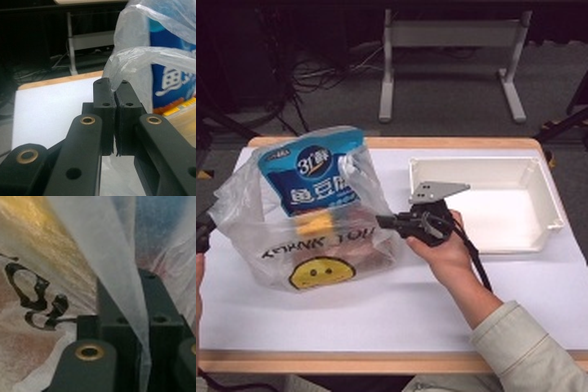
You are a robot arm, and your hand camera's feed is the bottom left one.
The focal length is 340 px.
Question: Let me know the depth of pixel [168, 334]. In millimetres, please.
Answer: Approximately 80 millimetres.

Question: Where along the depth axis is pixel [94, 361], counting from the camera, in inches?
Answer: Approximately 2.7 inches.

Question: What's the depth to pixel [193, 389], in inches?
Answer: Approximately 2.5 inches.

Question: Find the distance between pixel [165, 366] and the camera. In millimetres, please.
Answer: Approximately 81 millimetres.

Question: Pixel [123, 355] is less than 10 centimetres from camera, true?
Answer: Yes.

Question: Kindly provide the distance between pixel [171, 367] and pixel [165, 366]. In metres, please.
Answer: Approximately 0.003 metres.

